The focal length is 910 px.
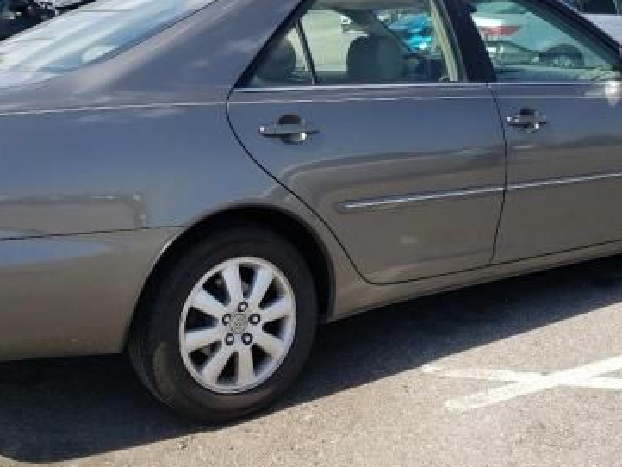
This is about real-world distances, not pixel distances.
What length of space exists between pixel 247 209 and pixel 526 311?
1.77 meters

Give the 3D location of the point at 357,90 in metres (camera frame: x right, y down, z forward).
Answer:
(0.17, -0.54, 3.40)

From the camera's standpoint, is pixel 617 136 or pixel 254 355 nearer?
pixel 254 355

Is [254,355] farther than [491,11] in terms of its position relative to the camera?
No

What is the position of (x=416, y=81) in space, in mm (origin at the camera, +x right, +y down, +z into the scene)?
(418, -604, 3604)

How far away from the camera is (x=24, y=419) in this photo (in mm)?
3293

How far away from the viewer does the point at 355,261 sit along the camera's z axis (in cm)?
340

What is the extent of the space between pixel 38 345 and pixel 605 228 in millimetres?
2619

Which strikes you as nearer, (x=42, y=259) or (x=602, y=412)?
(x=42, y=259)

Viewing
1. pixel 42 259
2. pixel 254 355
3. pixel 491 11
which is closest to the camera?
pixel 42 259

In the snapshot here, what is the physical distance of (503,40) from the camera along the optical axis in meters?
4.15

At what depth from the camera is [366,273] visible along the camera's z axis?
11.3 feet

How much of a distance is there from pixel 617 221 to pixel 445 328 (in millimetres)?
957

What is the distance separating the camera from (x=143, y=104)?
2924 millimetres

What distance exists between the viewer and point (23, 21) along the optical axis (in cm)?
872

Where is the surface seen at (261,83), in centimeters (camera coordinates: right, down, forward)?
(-18, -53, 317)

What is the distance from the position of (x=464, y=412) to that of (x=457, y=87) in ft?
4.21

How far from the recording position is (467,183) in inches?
143

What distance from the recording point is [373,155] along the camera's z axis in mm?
3334

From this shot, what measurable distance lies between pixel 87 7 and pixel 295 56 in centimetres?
125

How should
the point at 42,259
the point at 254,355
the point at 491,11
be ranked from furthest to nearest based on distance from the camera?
1. the point at 491,11
2. the point at 254,355
3. the point at 42,259

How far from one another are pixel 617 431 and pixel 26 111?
2.24 metres

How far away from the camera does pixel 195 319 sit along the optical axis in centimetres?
309
